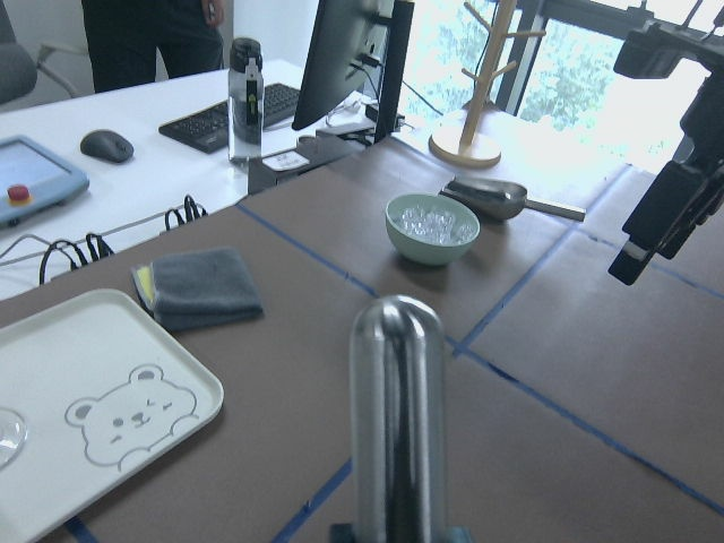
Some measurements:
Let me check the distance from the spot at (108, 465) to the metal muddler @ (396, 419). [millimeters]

The metal muddler @ (396, 419) lies at a distance from the spot at (108, 465) of about 421 mm.

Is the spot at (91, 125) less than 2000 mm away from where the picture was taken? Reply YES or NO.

YES.

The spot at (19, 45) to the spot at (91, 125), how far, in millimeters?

The actual distance between the spot at (19, 45) and the spot at (91, 125) is close to 969 mm.

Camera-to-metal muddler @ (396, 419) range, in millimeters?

The depth of the metal muddler @ (396, 419) is 105 mm.

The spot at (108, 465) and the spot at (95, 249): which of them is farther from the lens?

Between the spot at (108, 465) and the spot at (95, 249), the object deeper in the scene is the spot at (95, 249).

